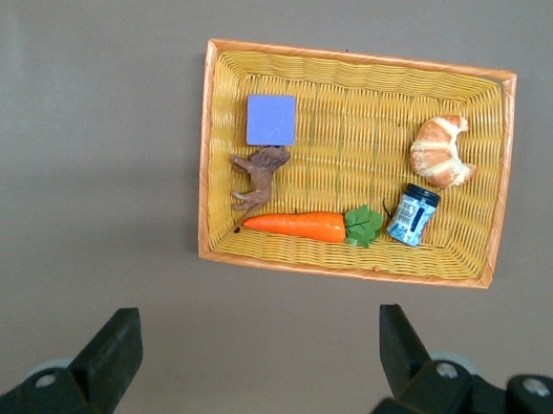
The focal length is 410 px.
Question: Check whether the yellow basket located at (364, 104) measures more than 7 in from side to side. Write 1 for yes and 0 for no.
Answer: 1

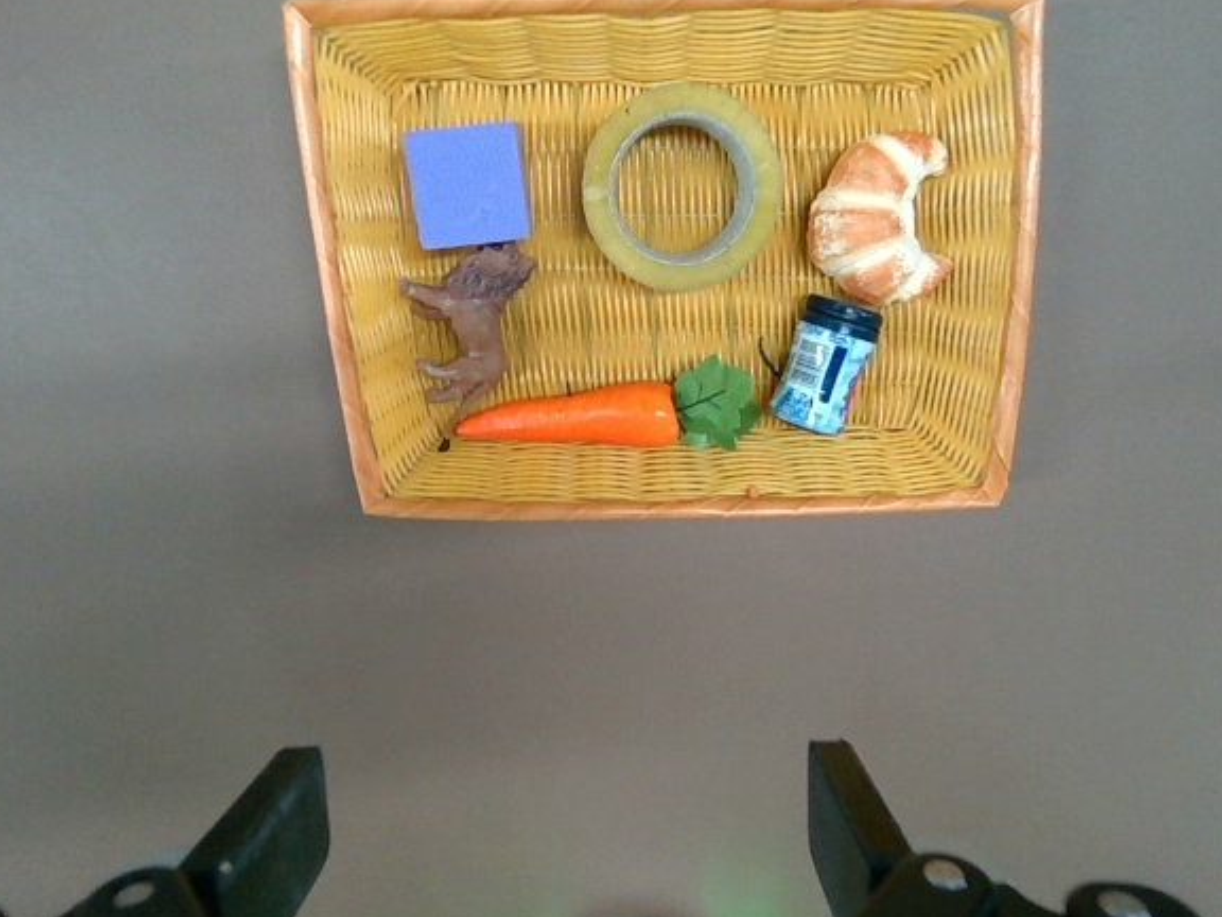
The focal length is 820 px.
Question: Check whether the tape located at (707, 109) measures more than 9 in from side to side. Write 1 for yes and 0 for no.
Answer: 0

